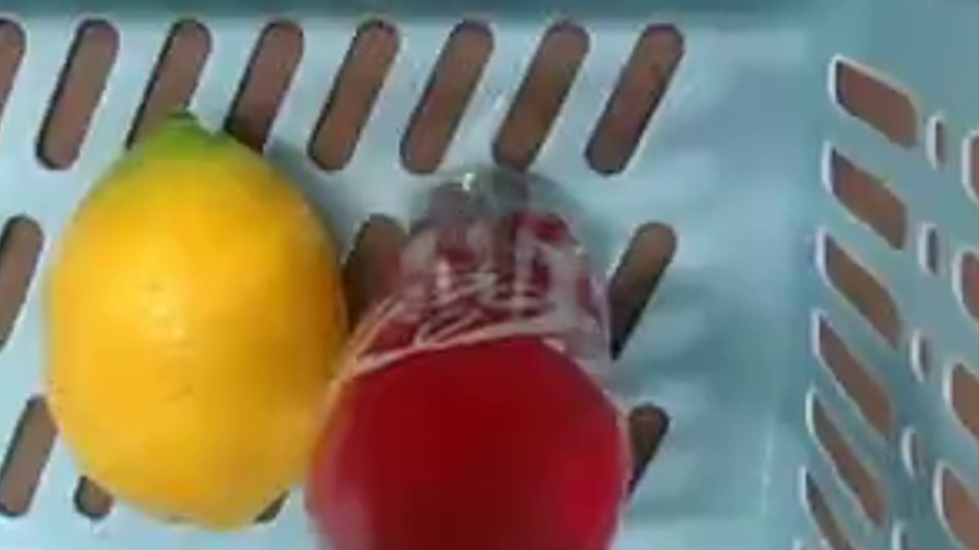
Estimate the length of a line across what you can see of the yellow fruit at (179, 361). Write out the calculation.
Real span: about 7.7 cm
Endpoints: (113, 494), (276, 169)
Apparent span = sqrt((276 - 113)^2 + (494 - 169)^2) = 364 px
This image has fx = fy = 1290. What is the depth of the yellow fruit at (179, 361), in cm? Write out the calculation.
Distance from the camera = focal length * real span / apparent span = 1290 * 7.7 / 364 = 27.3 cm
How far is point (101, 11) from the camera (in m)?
0.298
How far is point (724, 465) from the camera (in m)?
0.323
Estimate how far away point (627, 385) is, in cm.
31.9
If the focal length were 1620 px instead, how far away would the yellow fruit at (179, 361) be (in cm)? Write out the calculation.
Distance from the camera = focal length * real span / apparent span = 1620 * 7.7 / 364 = 34.3 cm
